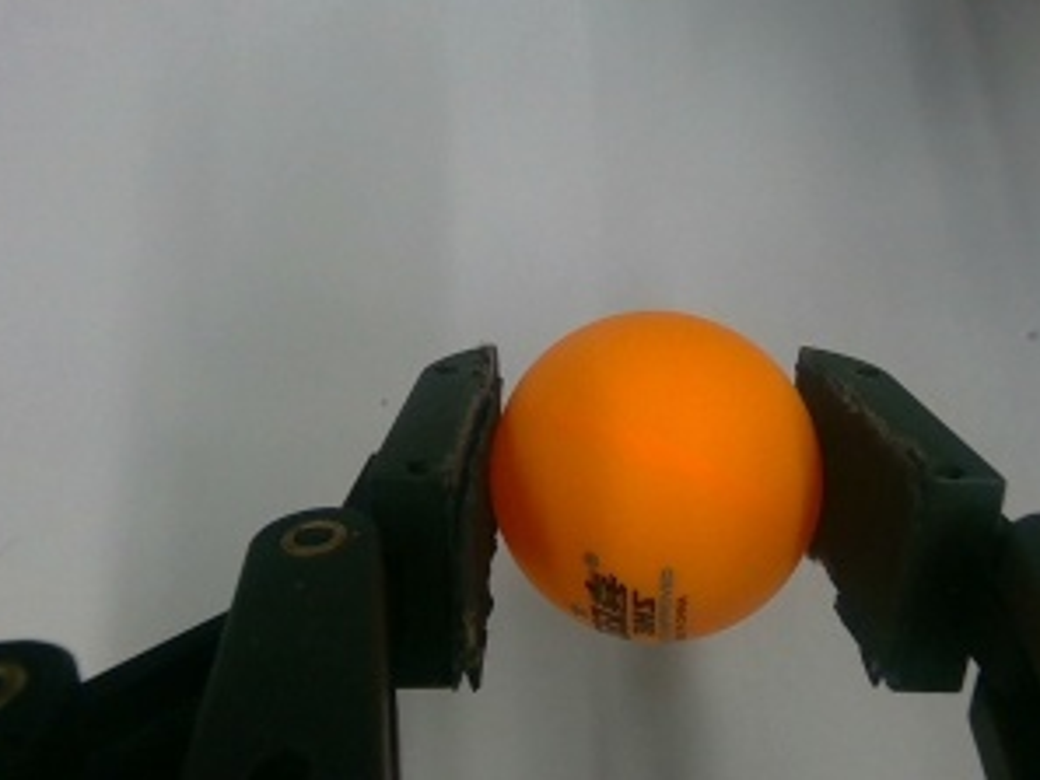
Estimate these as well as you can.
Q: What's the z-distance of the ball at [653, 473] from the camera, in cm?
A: 7.1
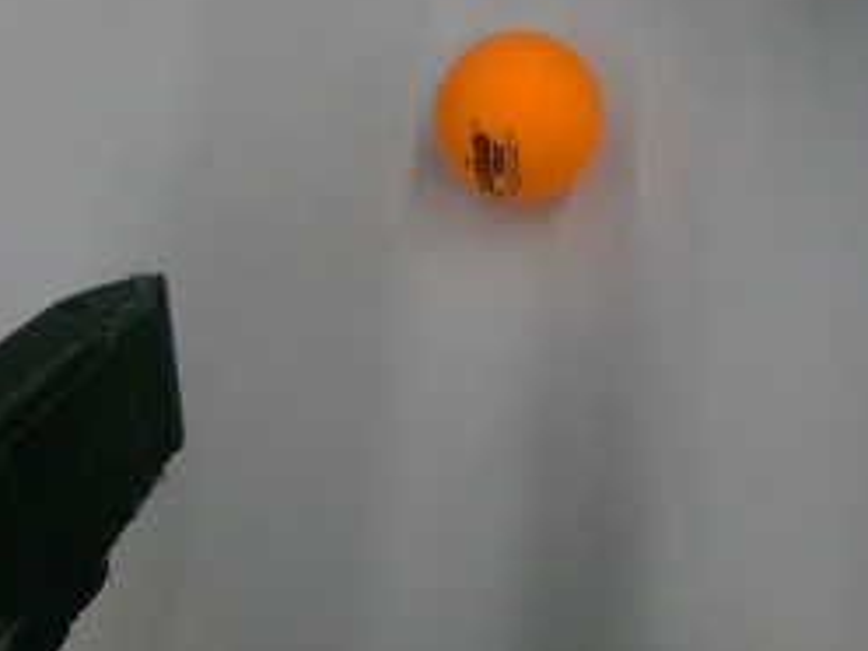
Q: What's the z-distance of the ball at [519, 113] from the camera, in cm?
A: 16.5
